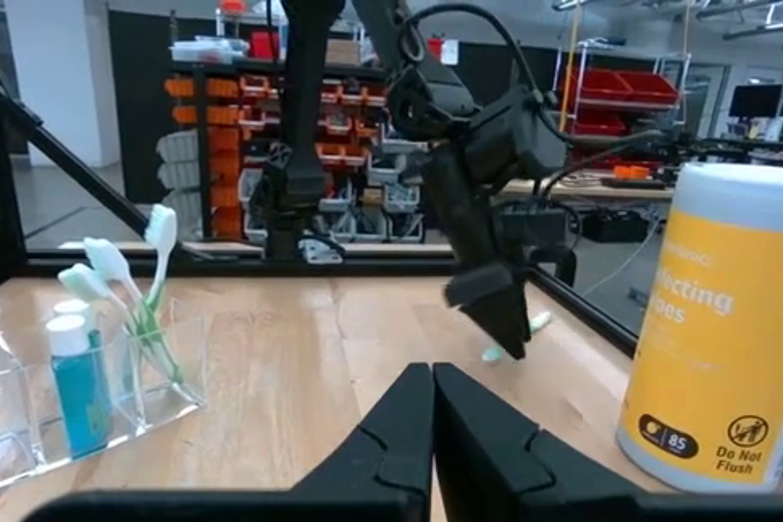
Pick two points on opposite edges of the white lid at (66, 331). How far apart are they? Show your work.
Real size ≈ 2.6 cm
Opposite edges: (64, 315), (71, 355)
Size in the image = √((71 - 64)² + (355 - 315)²) = 41 px
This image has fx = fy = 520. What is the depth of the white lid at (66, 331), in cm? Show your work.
Distance = focal length × real size / size in the image = 520 × 2.6 / 41 = 33.0 cm
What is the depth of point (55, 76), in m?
4.542
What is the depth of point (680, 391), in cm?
34.1
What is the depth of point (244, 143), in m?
2.573
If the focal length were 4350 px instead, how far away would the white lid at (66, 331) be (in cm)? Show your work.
Distance = focal length × real size / size in the image = 4350 × 2.6 / 41 = 275.9 cm
